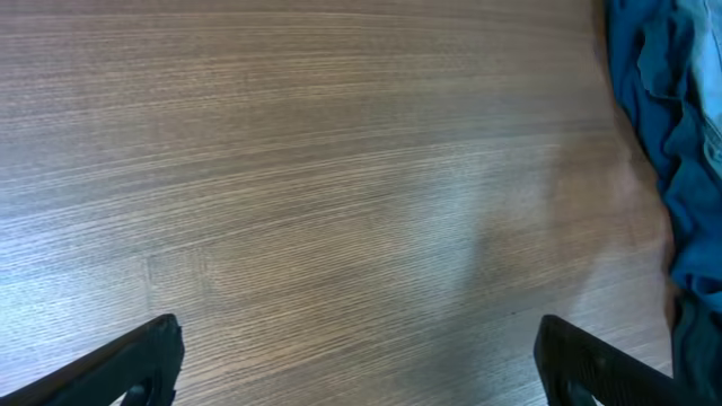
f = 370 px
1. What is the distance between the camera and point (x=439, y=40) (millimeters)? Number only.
365
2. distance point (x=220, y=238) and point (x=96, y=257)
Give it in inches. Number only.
3.1
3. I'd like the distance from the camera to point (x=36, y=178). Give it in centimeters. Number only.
24.0
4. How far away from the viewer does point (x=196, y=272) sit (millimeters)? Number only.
261
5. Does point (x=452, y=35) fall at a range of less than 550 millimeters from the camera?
yes
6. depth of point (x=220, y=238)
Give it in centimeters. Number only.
27.0
